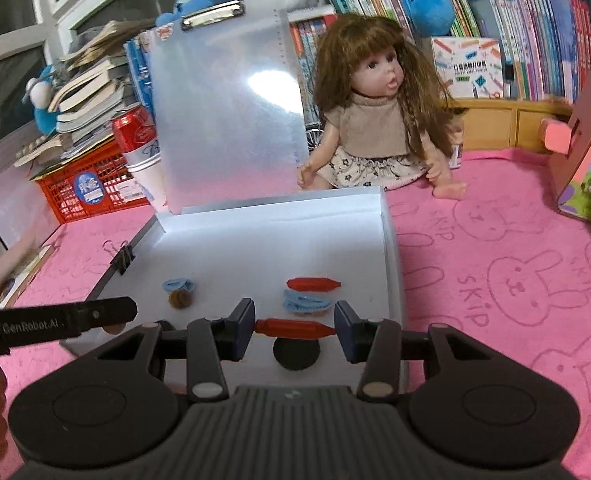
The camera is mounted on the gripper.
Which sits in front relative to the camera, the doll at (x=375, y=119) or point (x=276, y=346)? The closer one is point (x=276, y=346).
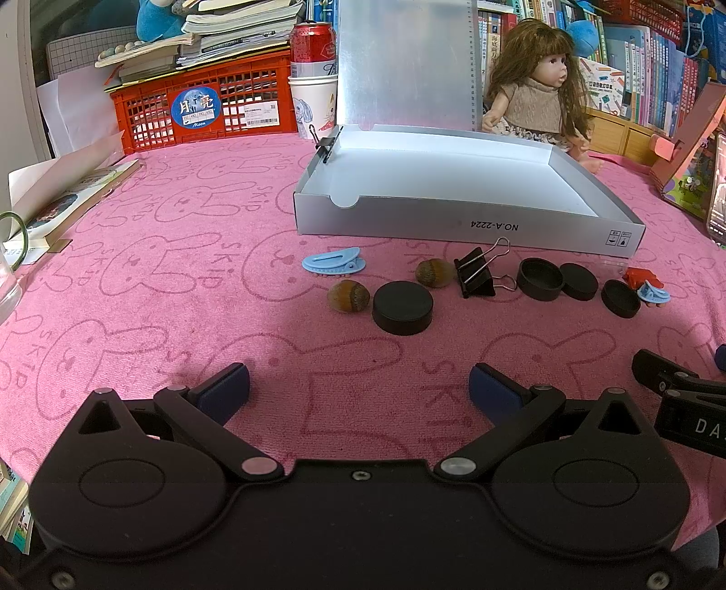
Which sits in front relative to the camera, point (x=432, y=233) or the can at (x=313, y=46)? The closer one is point (x=432, y=233).
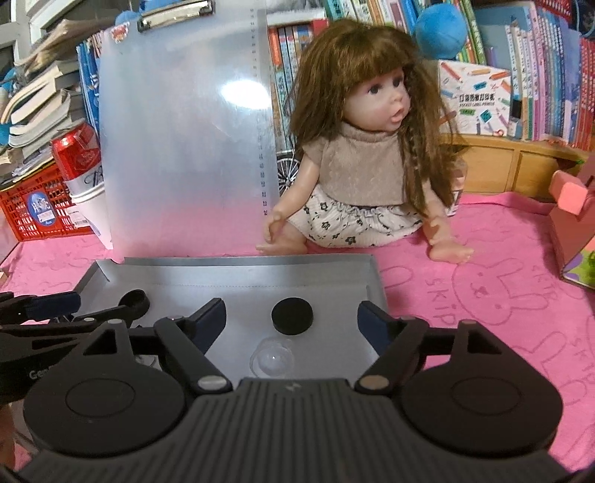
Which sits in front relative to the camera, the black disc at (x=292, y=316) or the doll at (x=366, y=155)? The closer one is the black disc.
